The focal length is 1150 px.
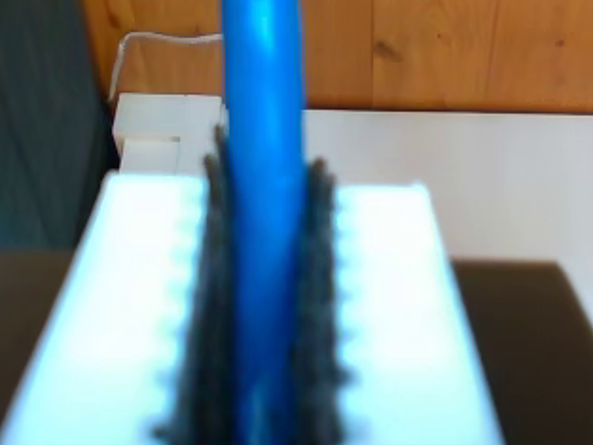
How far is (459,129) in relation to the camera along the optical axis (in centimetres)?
203.3

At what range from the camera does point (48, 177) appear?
162.6cm

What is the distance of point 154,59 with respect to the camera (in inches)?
77.73

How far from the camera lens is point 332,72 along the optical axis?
1979 mm

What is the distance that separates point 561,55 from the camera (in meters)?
1.92

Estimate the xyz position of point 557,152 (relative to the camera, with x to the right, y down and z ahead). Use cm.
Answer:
(45.5, -12.2, 201.3)

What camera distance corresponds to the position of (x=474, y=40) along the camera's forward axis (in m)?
1.89

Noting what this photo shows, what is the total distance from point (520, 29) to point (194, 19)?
52.9cm

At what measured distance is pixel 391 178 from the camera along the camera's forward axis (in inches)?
77.65

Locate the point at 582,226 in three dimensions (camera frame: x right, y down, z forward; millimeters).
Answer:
(476, 6, 1925)

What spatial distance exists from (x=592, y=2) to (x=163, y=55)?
708mm

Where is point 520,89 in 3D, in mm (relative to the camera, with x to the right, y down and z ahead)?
(387, -230, 1999)

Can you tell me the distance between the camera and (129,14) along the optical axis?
1.87 m

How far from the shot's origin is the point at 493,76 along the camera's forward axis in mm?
1971
